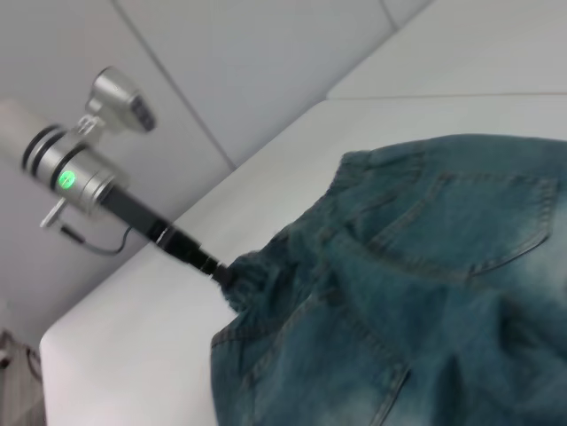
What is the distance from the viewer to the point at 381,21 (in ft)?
3.20

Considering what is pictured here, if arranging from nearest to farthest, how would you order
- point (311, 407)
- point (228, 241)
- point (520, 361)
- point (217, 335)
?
1. point (520, 361)
2. point (311, 407)
3. point (217, 335)
4. point (228, 241)

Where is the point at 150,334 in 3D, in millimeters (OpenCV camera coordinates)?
(-161, 139, 625)

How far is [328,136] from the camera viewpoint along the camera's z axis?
31.18 inches

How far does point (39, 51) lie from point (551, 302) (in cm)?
70.1

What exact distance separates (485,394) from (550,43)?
47.0 centimetres

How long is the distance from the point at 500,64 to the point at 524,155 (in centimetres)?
23.2

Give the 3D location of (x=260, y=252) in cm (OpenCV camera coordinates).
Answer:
(-3.3, 4.3, 60.6)

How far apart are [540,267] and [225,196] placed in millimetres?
552

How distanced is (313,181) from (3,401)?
2.56 metres

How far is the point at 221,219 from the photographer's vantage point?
775 mm

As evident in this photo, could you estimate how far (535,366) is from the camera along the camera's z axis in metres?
0.29

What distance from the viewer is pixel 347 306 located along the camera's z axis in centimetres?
44.5

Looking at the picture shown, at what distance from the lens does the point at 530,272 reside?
0.37m

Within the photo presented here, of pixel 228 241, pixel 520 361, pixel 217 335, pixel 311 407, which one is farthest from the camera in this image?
pixel 228 241

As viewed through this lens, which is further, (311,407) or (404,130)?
(404,130)

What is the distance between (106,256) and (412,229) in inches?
22.13

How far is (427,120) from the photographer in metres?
0.65

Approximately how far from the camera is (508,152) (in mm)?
484

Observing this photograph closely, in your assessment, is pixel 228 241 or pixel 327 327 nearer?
pixel 327 327

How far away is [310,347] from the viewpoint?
43.7 cm

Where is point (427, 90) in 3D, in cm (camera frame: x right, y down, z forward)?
(18.2, -16.3, 71.3)

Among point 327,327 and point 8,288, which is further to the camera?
point 8,288
